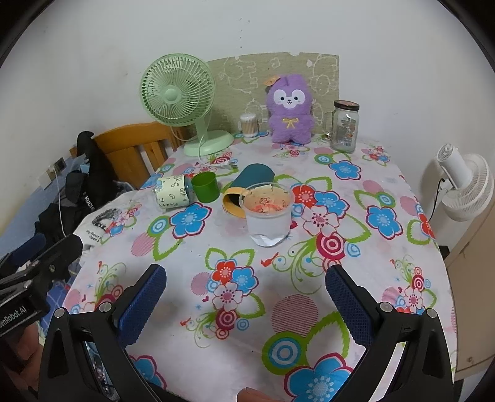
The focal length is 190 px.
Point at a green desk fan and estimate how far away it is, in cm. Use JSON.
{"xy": [182, 102], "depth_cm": 40.6}
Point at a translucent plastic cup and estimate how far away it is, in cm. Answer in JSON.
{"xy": [268, 216], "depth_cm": 23.6}
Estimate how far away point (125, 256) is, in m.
0.305
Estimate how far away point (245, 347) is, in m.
0.183
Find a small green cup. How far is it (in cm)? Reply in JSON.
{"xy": [205, 187], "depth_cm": 35.8}
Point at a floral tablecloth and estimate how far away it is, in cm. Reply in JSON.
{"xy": [387, 192], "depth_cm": 33.3}
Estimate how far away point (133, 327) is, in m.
0.064
